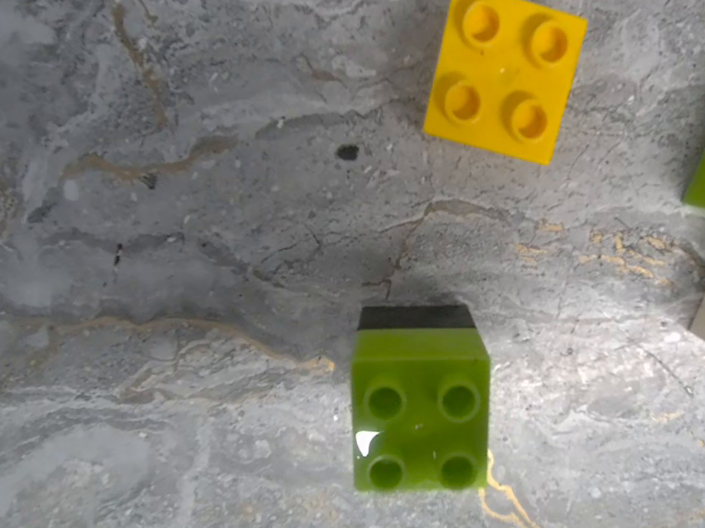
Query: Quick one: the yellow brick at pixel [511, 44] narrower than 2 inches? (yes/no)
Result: Yes
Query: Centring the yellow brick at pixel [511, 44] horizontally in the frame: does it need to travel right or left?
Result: Left
